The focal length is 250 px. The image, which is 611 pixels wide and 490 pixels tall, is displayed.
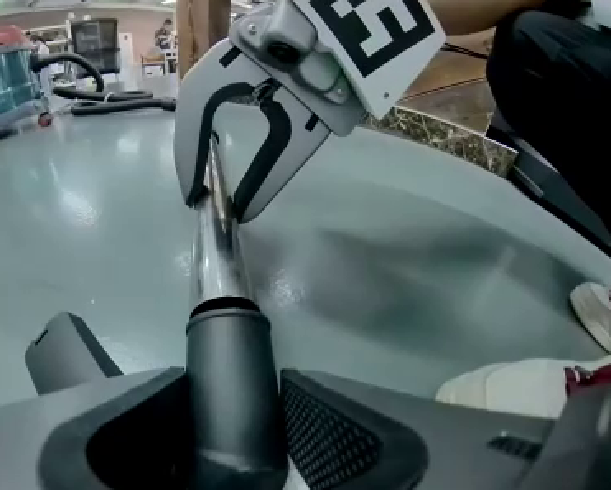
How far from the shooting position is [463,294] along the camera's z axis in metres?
0.28

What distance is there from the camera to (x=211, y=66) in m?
0.13

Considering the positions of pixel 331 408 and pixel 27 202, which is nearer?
pixel 331 408

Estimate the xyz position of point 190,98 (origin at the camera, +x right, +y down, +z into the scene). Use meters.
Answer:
(-0.067, -0.094, 0.131)

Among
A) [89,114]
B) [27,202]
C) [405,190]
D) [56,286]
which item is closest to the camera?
[56,286]

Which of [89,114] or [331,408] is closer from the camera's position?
[331,408]

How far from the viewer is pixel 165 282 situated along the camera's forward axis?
194 mm

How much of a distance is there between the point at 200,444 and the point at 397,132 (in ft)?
3.30

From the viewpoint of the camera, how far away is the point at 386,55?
12.4 centimetres

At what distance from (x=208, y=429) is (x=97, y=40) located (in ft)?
11.25

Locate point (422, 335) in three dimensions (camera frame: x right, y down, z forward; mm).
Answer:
(109, 80, 219)

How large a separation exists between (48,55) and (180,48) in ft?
1.97

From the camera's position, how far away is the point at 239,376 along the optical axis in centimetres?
9.2

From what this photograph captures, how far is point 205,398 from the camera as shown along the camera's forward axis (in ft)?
0.28

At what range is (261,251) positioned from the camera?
257mm

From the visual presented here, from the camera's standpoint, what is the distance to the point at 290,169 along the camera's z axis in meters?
0.18

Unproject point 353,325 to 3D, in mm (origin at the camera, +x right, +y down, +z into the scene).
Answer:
(42, 68, 211)

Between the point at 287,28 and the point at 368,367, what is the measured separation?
22.5cm

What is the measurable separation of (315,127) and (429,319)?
0.20 m

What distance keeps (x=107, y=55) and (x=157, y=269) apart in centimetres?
329.8

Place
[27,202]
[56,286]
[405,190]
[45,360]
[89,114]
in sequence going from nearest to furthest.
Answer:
[45,360] < [56,286] < [27,202] < [405,190] < [89,114]

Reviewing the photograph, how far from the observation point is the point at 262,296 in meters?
0.21
